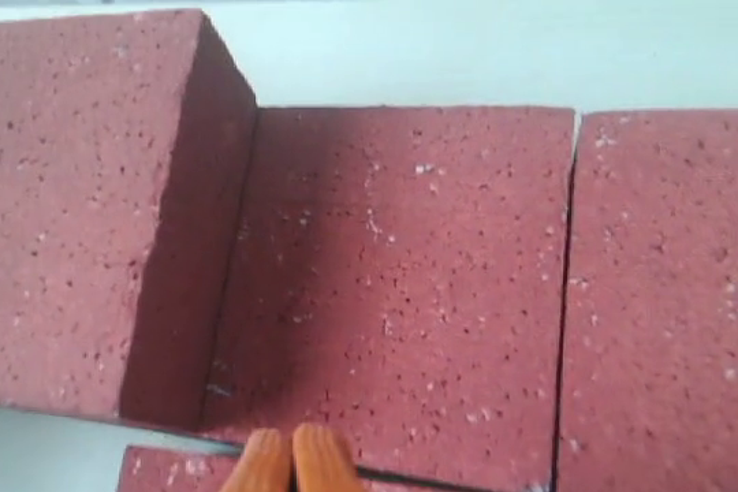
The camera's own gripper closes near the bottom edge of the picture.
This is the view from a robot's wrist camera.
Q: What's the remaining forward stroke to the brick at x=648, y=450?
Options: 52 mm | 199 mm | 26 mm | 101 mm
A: 52 mm
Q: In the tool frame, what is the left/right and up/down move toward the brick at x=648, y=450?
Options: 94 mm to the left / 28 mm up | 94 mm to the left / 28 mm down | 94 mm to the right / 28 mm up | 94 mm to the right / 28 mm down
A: 94 mm to the right / 28 mm down
